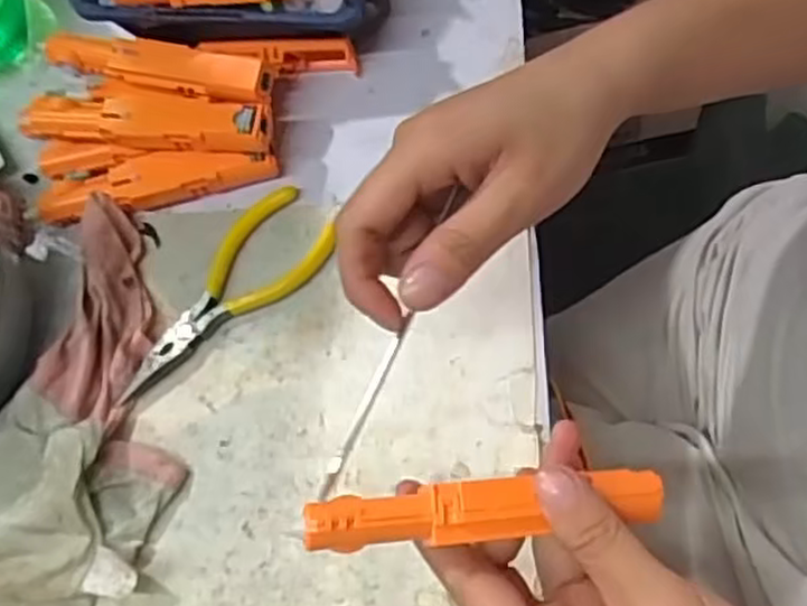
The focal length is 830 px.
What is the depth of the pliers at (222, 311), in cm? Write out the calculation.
Edge pixels: (121, 397), (335, 241)
Real size across the line of sight ≈ 12.9 cm
Size in pixels = √((335 - 121)² + (397 - 241)²) = 265 px
Depth = focal length · real size / size in pixels = 830 · 12.9 / 265 = 40.4 cm
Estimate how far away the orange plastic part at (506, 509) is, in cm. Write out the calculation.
Edge pixels: (304, 527), (664, 492)
Real size across the line of sight ≈ 11.9 cm
Size in pixels = √((664 - 304)² + (527 - 492)²) = 362 px
Depth = focal length · real size / size in pixels = 830 · 11.9 / 362 = 27.3 cm
